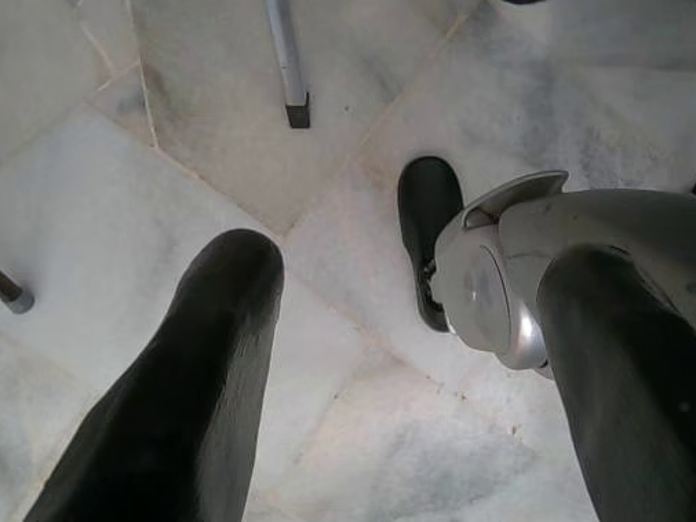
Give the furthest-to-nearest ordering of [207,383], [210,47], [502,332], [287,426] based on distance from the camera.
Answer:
[287,426], [210,47], [502,332], [207,383]

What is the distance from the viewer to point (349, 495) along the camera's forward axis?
667 mm

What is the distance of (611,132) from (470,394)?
1.069 feet

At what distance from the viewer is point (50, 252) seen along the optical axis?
2.034 feet

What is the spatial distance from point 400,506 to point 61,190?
53.1 cm

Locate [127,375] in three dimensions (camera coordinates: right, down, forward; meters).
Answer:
(-0.026, 0.014, 0.067)

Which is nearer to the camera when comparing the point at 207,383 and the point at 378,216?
the point at 207,383

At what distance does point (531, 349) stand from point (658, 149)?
0.433m

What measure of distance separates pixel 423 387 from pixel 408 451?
83mm

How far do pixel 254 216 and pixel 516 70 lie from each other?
316mm

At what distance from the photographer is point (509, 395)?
62.9 cm

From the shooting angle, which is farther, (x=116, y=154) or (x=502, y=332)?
(x=116, y=154)

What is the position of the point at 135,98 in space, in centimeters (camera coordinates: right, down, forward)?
(-22.1, -17.0, 58.6)

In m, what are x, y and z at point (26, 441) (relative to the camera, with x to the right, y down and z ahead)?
(-0.379, 0.213, 0.667)

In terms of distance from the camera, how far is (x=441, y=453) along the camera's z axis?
652 millimetres

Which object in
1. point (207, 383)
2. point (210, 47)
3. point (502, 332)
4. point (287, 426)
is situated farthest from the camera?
point (287, 426)

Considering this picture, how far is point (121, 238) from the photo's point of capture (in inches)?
24.21

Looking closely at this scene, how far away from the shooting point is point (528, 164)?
0.587m

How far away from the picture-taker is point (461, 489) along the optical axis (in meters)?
0.663

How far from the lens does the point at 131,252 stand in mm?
618

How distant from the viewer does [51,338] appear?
0.638 meters

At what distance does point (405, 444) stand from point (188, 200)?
14.64 inches
